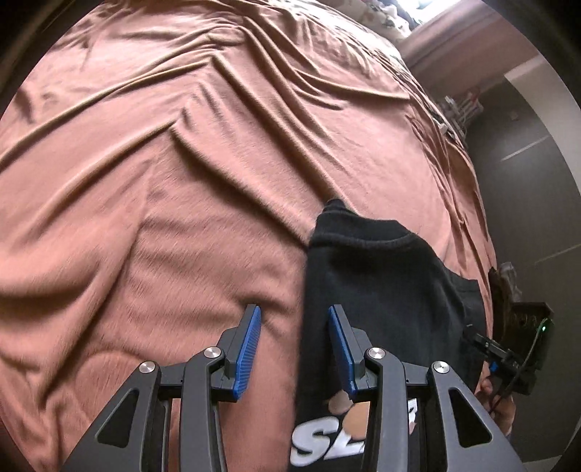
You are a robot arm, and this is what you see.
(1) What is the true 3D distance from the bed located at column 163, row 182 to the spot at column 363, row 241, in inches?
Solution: Around 5.0in.
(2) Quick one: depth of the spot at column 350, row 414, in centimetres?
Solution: Around 10.1cm.
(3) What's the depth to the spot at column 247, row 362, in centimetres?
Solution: Around 8.1cm.
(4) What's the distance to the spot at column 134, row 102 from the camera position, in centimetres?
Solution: Around 11.3cm.
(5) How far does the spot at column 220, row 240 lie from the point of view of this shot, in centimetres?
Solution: Around 12.0cm.
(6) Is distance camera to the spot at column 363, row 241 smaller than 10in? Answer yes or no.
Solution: Yes.
